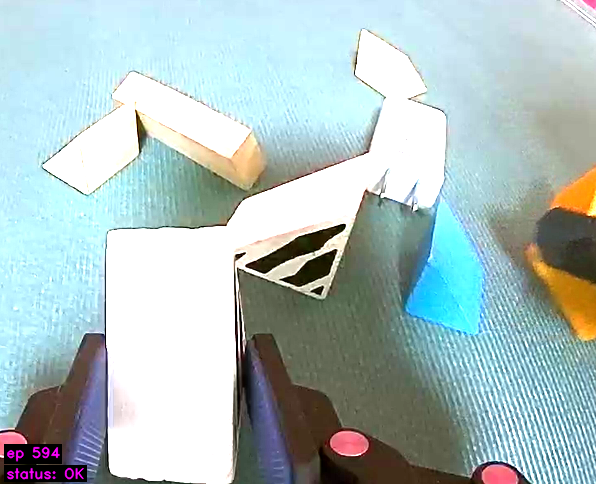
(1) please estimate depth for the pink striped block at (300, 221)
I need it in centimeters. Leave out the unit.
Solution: 14.6
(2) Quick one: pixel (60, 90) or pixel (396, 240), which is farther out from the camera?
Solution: pixel (60, 90)
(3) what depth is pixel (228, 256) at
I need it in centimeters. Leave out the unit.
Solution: 11.1
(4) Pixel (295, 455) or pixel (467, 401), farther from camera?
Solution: pixel (467, 401)
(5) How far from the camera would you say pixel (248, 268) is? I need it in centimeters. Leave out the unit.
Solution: 16.1
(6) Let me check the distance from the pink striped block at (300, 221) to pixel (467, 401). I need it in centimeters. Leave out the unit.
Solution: 7.6
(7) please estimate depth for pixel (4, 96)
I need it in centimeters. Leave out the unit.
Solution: 21.3
